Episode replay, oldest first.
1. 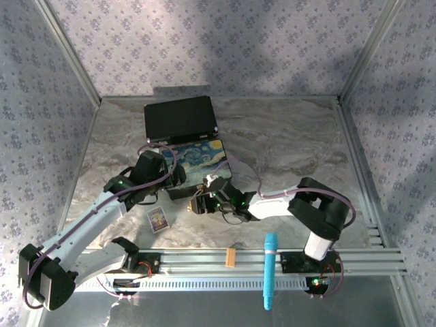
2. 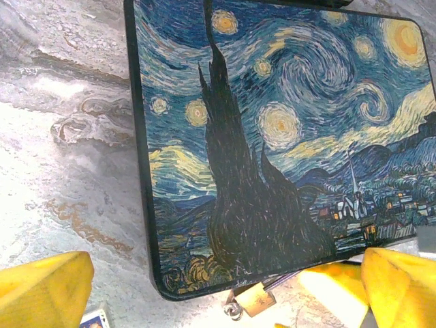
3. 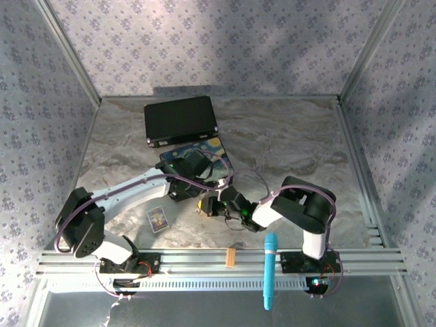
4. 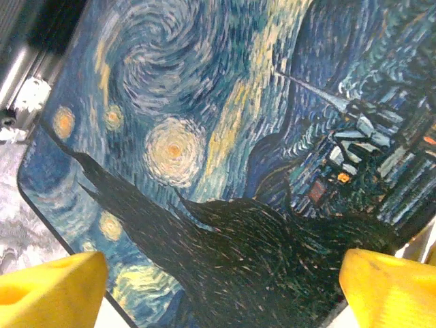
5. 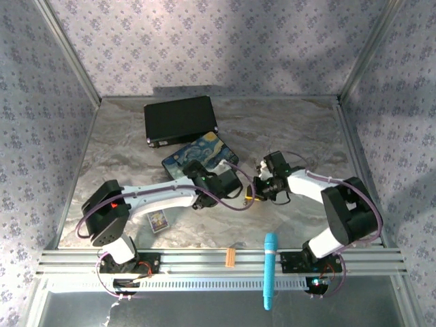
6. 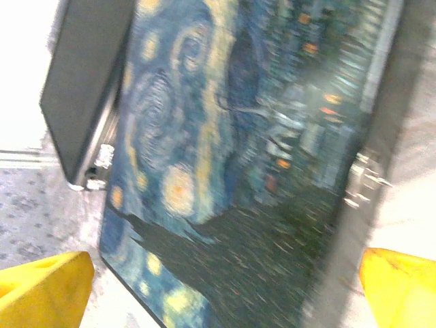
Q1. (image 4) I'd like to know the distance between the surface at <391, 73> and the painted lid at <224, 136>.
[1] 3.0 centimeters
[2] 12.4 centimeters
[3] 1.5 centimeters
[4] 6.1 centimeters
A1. [4] 6.1 centimeters

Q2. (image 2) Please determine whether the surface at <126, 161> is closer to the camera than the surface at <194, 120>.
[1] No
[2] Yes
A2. [1] No

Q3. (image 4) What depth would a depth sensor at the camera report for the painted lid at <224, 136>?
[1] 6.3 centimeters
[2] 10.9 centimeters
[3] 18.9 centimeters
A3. [2] 10.9 centimeters

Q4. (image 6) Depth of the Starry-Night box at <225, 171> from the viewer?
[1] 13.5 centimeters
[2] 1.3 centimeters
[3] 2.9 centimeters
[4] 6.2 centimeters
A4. [1] 13.5 centimeters

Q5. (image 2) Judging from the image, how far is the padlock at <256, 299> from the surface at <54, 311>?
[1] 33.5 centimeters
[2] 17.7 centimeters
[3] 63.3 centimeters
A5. [2] 17.7 centimeters

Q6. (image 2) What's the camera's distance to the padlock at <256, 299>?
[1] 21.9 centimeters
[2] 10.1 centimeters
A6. [1] 21.9 centimeters

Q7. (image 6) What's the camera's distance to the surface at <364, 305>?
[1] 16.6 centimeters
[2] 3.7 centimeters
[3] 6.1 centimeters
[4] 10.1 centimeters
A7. [1] 16.6 centimeters

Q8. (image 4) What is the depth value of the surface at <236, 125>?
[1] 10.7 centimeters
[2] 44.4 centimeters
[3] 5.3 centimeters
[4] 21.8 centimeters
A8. [1] 10.7 centimeters

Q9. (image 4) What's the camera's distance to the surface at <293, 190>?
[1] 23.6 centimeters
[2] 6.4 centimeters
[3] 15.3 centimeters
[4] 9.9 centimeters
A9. [4] 9.9 centimeters

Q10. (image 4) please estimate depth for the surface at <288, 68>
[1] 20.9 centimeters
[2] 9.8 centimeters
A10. [2] 9.8 centimeters

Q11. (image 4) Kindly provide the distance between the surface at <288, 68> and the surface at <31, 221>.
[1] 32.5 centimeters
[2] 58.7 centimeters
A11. [1] 32.5 centimeters

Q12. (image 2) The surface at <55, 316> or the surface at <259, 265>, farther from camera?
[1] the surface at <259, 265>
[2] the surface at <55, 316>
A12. [1] the surface at <259, 265>

